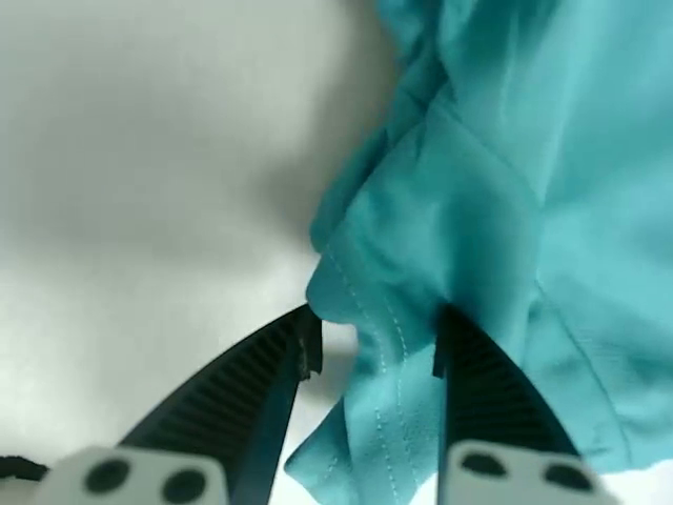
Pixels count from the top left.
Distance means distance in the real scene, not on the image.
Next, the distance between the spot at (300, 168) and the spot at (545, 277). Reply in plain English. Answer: My estimate is 7.9 cm.
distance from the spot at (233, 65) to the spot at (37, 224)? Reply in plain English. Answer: Looks like 7.0 cm.
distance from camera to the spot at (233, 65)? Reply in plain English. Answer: About 11.7 cm.
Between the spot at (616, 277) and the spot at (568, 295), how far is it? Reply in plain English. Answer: Approximately 1.4 cm.
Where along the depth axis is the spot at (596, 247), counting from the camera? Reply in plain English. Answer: The spot at (596, 247) sits about 13.6 cm away.
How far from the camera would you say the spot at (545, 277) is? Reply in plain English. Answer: The depth is 14.2 cm.
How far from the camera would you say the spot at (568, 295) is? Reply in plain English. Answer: Roughly 14.4 cm from the viewpoint.
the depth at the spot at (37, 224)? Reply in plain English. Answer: About 13.0 cm.
